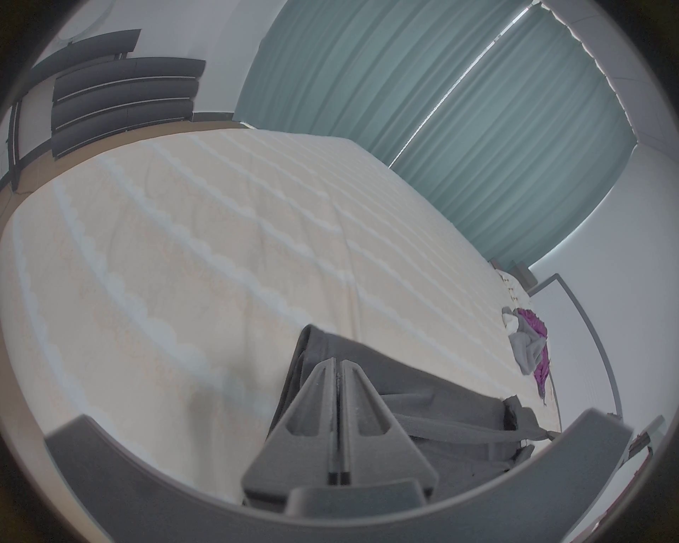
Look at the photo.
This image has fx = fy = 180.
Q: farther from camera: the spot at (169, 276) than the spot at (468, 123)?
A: No
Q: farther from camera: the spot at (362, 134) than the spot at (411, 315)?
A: Yes
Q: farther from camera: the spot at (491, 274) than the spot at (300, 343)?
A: Yes
